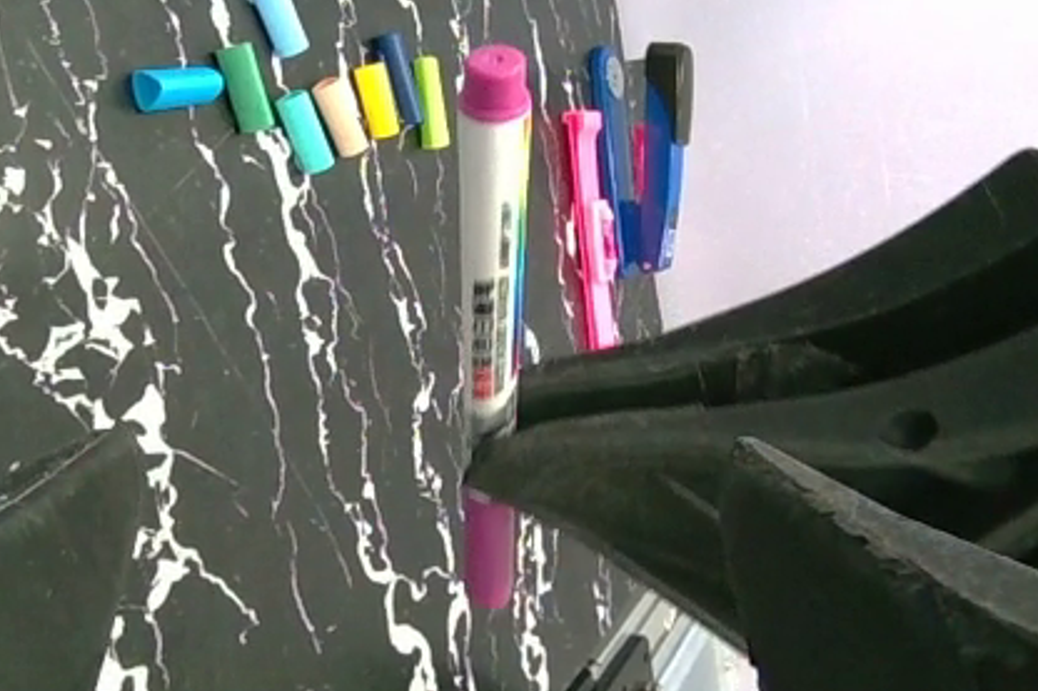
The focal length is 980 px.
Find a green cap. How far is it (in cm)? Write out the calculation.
Pixel: (240, 66)
Edge pixels: (233, 45), (259, 131)
Size in pixels = sqrt((259 - 233)^2 + (131 - 45)^2) = 90 px
Real size ≈ 3.0 cm
Depth = focal length * real size / size in pixels = 980 * 3.0 / 90 = 32.7 cm
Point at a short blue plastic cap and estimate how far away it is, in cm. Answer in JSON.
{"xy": [163, 91], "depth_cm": 30.6}
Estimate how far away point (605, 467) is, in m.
0.186
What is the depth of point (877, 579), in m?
0.093
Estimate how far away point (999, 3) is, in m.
0.610
